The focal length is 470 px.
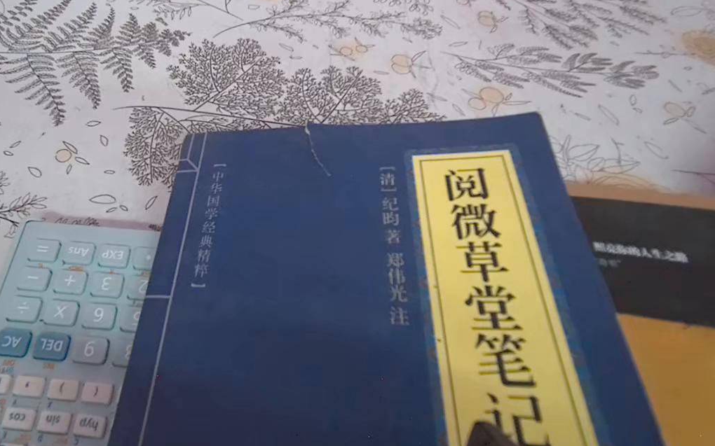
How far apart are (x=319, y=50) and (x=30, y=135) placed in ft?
0.517

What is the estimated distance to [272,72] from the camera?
0.797 ft

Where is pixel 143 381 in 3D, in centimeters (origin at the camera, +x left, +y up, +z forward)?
(6.0, -4.2, 12.4)

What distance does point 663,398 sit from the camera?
0.456 feet

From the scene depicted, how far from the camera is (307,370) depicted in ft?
0.425

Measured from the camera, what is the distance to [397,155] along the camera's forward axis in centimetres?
17.0

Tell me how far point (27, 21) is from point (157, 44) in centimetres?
8.3

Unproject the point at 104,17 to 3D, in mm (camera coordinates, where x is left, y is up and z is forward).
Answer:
(148, 113, 242)

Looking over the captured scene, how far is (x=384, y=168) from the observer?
6.58 inches

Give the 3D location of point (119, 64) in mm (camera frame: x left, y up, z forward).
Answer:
(128, 80, 225)

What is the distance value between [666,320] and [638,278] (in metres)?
0.012

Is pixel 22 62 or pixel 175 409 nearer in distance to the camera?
pixel 175 409

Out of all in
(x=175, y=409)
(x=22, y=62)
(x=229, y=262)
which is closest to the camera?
(x=175, y=409)

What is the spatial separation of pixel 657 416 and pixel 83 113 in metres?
0.232

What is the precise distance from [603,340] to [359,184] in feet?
0.244

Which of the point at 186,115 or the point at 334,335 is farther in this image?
the point at 186,115

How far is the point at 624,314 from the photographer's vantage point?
150mm

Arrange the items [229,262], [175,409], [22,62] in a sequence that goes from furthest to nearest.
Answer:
1. [22,62]
2. [229,262]
3. [175,409]

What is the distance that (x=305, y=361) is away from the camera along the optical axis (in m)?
0.131

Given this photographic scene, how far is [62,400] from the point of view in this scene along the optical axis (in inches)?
5.57

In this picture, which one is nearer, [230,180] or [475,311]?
[475,311]

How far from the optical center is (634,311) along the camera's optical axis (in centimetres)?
15.1

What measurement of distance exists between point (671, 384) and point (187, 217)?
0.452 feet
